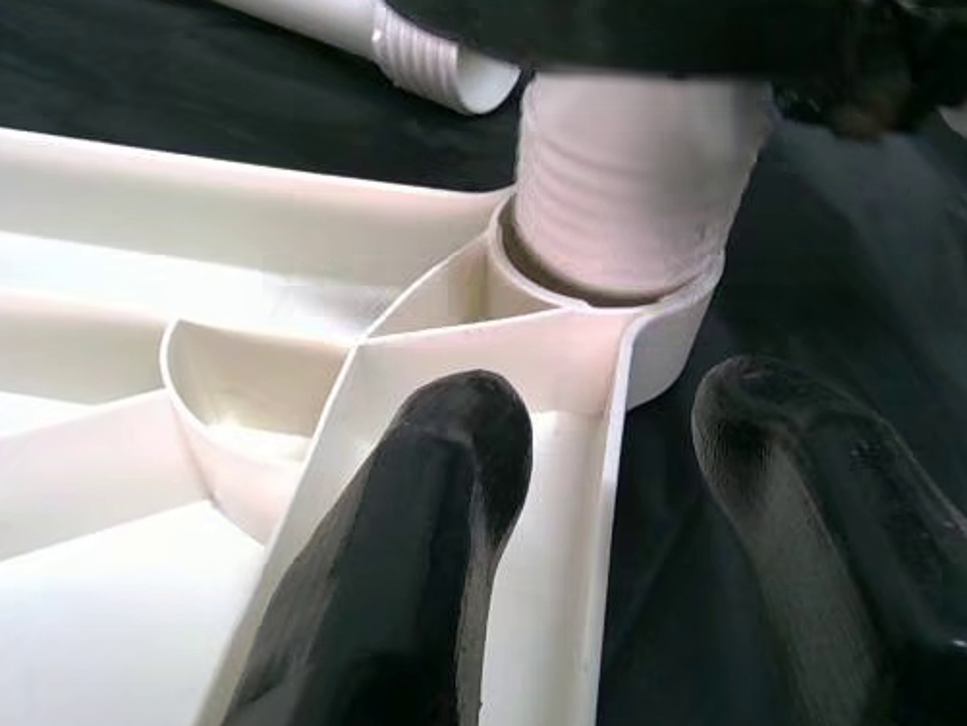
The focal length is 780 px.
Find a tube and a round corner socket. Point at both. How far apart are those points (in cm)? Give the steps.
Tube: at (637, 165), depth ~ 13.8 cm
Round corner socket: at (246, 390), depth ~ 16.6 cm
Offset across the image ~ 9.0 cm
Depth offset = 16.6 - 13.8 = 2.8 cm
Total distance = sqrt(offset across the image**2 + depth offset**2) = sqrt(9.0**2 + 2.8**2) = 9.4 cm
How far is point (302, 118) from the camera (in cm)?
24.1
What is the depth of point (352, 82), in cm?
25.6
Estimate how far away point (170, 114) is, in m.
0.236
